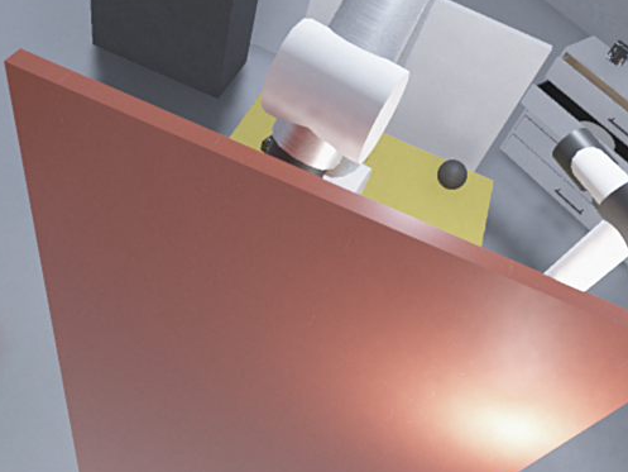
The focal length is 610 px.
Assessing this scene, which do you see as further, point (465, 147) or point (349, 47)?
point (465, 147)

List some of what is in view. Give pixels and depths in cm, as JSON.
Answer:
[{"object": "ball", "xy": [452, 175], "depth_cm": 127.6}]

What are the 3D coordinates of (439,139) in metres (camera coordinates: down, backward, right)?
(-0.272, -1.693, 0.355)

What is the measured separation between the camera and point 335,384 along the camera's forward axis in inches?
26.80

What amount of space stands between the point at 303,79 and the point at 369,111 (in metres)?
0.072

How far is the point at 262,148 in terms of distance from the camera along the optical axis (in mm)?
1254

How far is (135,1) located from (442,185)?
67.10 inches

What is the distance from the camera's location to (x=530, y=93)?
2.503 metres

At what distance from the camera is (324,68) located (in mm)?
581

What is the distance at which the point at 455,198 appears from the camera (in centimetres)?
131.5

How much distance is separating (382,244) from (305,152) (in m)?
0.179

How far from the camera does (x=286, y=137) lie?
63.1cm

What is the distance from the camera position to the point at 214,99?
8.696ft

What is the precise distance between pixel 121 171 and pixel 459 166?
0.891 m

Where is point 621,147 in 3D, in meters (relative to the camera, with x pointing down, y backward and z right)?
(-0.384, -2.540, 1.332)

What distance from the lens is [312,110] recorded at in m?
0.595
